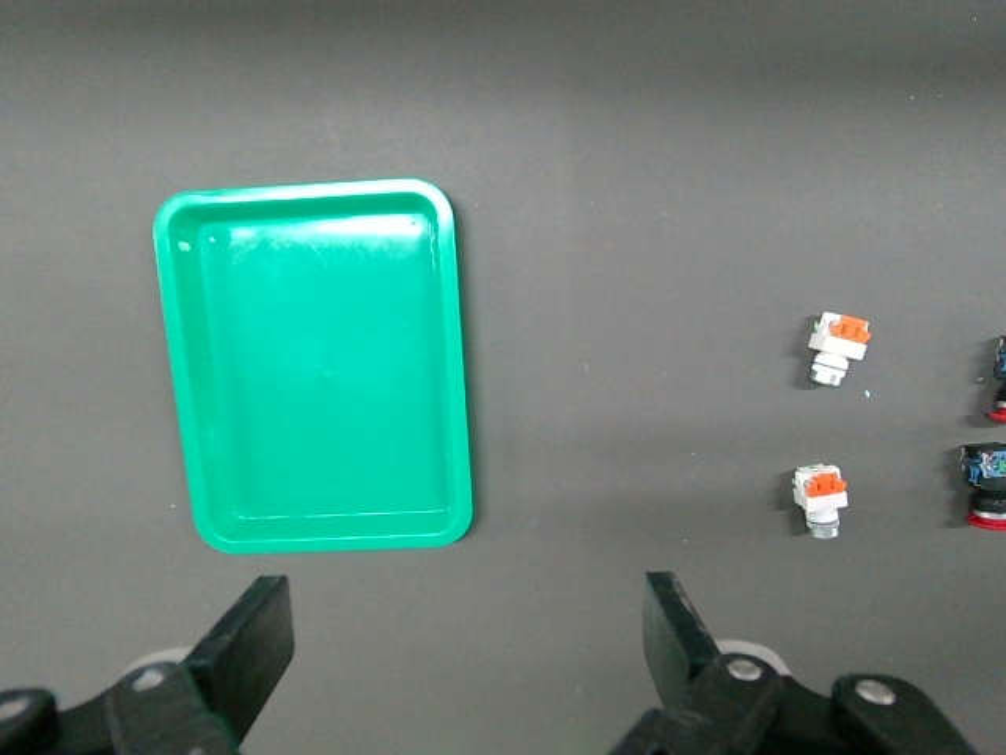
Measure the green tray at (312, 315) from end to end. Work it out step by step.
True span ≈ 33.2 cm
Edges: (301, 185), (324, 550)
Span in the image = sqrt((324 - 301)^2 + (550 - 185)^2) = 366 px
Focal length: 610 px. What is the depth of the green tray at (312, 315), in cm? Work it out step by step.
Distance = focal length * true span / span in the image = 610 * 33.2 / 366 = 55.3 cm
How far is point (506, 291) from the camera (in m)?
0.556
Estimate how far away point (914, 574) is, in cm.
59.2
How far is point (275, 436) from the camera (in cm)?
58.3
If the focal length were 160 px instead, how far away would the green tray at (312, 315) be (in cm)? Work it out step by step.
Distance = focal length * true span / span in the image = 160 * 33.2 / 366 = 14.5 cm
